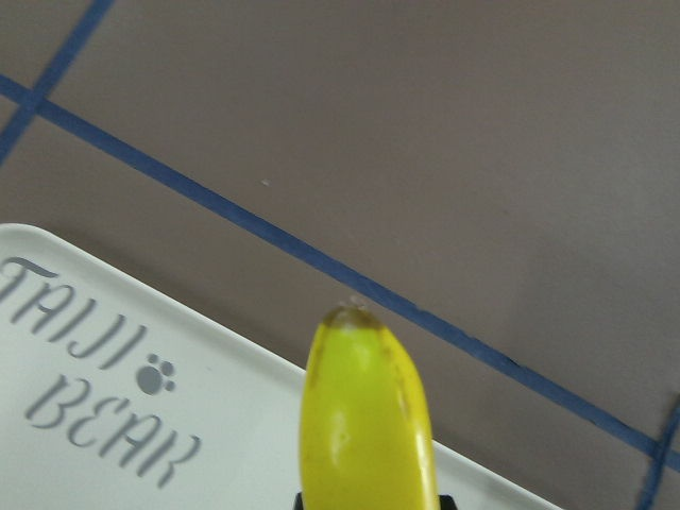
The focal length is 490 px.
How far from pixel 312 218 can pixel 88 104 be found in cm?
13.8

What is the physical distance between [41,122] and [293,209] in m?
0.143

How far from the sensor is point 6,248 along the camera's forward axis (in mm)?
250

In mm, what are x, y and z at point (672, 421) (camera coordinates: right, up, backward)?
(199, -98, -295)

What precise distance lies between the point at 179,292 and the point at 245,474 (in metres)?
0.100

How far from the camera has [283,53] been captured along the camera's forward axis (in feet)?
0.959

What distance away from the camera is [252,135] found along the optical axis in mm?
283

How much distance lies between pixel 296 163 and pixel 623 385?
234mm

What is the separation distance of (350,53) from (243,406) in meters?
0.213

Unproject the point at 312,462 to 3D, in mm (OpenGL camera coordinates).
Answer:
(-8, -56, -136)

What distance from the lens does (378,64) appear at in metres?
0.300

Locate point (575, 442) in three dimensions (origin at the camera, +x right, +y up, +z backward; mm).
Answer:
(135, -107, -284)

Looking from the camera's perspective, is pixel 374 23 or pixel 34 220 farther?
pixel 374 23

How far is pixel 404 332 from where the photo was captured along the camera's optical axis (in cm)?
27.9

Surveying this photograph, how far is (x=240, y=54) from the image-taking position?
28.9 cm

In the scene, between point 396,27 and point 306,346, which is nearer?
point 306,346

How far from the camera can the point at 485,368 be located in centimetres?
28.3

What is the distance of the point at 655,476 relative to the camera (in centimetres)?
28.8

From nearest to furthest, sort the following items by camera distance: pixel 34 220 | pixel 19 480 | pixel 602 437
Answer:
1. pixel 19 480
2. pixel 34 220
3. pixel 602 437

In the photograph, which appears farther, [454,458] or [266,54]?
[266,54]

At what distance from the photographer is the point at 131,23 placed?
11.08 inches

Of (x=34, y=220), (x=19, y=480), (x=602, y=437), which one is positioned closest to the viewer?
(x=19, y=480)

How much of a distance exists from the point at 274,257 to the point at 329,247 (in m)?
0.032
